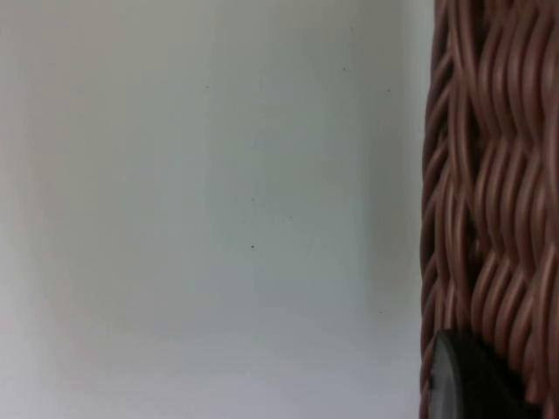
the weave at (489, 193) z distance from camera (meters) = 0.09
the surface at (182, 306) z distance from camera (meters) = 0.28
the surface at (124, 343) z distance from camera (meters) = 0.27
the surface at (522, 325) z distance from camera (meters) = 0.09
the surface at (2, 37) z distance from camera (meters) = 0.24
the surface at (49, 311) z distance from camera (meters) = 0.26
